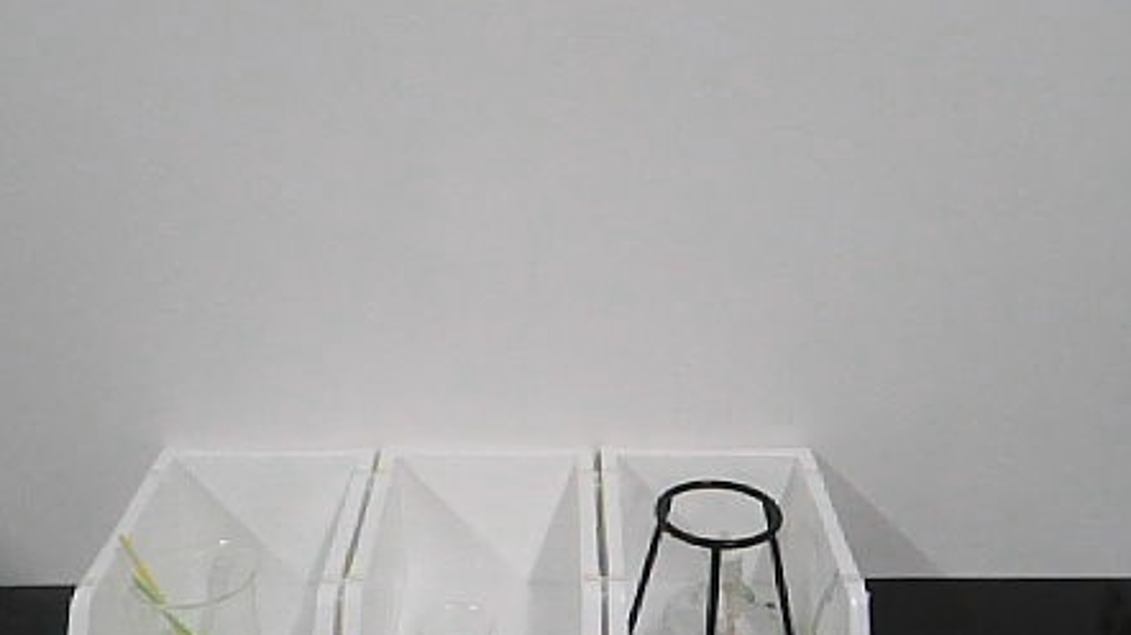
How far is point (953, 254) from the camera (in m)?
0.859
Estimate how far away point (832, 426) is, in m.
0.908
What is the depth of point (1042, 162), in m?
0.841
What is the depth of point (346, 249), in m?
0.852
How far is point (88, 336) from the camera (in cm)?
88.0
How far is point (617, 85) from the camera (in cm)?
81.1
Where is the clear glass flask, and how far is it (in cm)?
(720, 633), 84.1 cm
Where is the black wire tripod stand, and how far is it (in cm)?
(664, 531), 91.9 cm
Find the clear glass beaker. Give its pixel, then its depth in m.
(211, 577), 0.922 m
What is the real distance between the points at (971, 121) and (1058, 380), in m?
0.203
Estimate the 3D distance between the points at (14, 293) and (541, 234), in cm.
36.7
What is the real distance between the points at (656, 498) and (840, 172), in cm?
26.1
